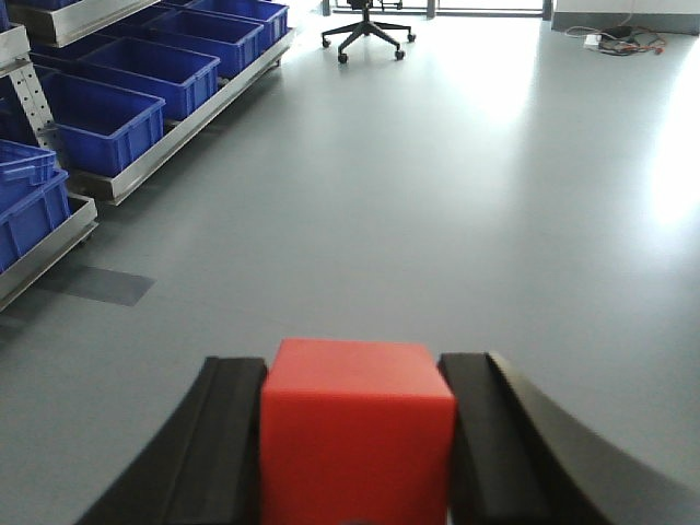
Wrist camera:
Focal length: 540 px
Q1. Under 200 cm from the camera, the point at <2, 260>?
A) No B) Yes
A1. B

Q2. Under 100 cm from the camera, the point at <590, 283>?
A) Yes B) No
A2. B

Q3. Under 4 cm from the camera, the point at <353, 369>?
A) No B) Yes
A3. A

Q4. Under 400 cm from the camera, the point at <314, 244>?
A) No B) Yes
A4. B

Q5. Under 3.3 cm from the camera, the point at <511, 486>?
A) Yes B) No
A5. B

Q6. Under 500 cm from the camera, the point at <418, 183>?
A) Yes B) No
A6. A

